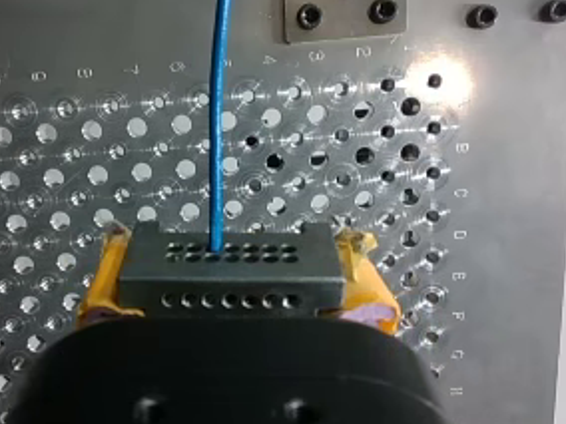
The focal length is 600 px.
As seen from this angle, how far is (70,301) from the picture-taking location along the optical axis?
0.282 metres

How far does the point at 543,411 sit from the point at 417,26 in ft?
0.660

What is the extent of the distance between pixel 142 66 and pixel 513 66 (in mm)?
161

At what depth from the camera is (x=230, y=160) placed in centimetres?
27.2

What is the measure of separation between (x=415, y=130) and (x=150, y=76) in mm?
120

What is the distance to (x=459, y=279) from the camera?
0.966 feet

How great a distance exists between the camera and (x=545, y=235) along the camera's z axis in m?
0.293

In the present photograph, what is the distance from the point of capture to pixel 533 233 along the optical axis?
11.50 inches

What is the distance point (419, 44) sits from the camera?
0.874 feet

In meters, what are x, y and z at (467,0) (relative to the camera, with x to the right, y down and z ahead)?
(0.077, -0.089, 0.263)

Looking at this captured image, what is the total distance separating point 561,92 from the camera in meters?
0.276

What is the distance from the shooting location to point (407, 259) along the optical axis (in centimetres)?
29.0

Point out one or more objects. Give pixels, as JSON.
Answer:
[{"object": "blue cable", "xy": [218, 122]}, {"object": "connector", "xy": [248, 271]}]

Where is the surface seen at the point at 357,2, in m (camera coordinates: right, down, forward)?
(0.031, -0.087, 0.256)
